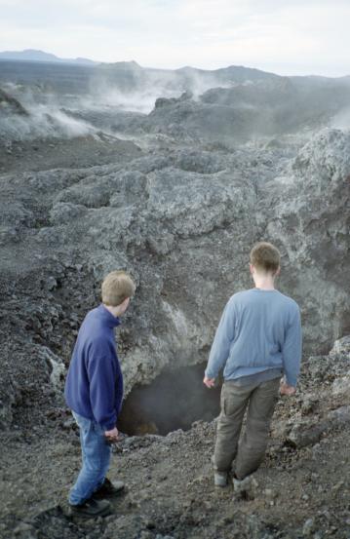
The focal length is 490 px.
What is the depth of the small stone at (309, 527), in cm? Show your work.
Endpoints: (310, 518), (307, 535)
True size ≈ 13.5 cm
Apparent size = √((310 − 307)² + (535 − 518)²) = 17 px
Distance = focal length × true size / apparent size = 490 × 13.5 / 17 = 389.1 cm
